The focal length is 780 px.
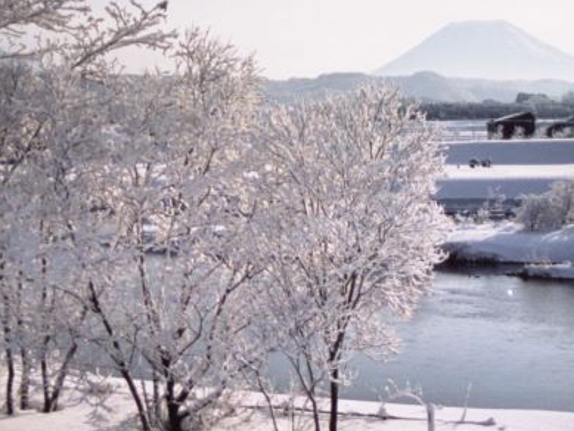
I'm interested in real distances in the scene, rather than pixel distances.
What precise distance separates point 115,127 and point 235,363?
3259 millimetres

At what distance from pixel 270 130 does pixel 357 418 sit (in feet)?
14.4

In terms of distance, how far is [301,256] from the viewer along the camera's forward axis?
32.1ft

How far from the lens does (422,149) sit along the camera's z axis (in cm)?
1043

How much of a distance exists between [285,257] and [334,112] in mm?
2205

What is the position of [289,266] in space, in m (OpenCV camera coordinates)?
(0.03, 0.64, 9.92)

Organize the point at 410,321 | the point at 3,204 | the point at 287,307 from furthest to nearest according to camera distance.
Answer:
the point at 410,321, the point at 287,307, the point at 3,204

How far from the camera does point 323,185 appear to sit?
10.1m

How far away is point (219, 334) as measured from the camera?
9703 millimetres

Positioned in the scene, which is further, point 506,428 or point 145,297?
point 506,428

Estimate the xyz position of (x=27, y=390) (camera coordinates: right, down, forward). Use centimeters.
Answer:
(-328, 221, 972)

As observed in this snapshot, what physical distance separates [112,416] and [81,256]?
2.98 m

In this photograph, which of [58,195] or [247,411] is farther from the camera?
[247,411]

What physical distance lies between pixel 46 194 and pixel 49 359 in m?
2.11

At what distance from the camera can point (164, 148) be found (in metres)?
9.18

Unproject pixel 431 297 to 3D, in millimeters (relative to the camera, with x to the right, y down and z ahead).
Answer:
(4282, 2423, 23592)

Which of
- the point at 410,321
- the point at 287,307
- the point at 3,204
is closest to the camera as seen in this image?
the point at 3,204

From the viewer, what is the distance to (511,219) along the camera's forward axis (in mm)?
37201

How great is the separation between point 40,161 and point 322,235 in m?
3.49

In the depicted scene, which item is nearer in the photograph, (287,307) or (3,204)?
(3,204)

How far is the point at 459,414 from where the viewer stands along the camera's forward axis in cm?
1180

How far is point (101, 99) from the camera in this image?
888 centimetres

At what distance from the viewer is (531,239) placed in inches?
1264
